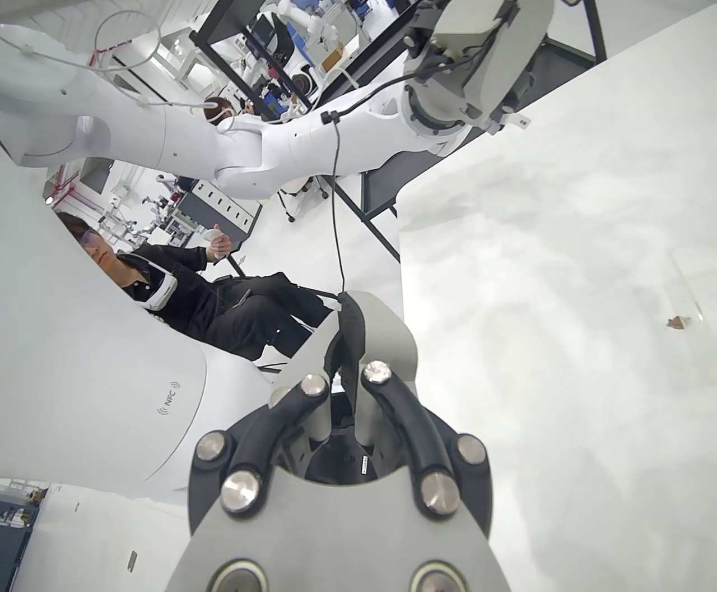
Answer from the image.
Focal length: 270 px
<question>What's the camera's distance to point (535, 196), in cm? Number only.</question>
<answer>32.6</answer>
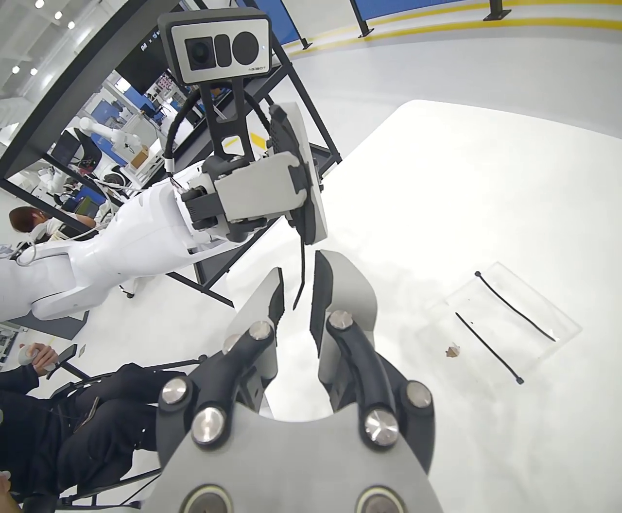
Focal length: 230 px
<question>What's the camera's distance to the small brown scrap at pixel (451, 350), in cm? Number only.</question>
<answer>25.8</answer>
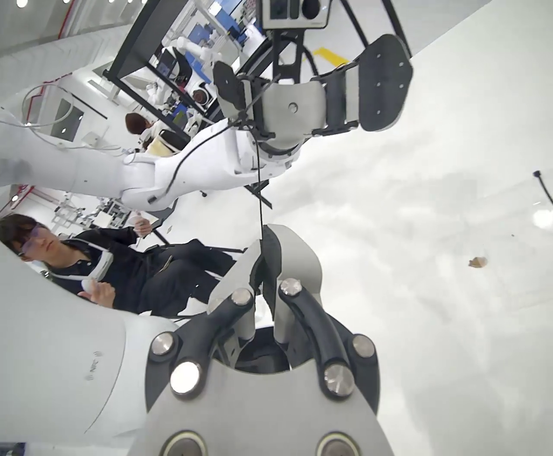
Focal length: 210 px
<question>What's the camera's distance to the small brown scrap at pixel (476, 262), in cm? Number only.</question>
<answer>19.4</answer>
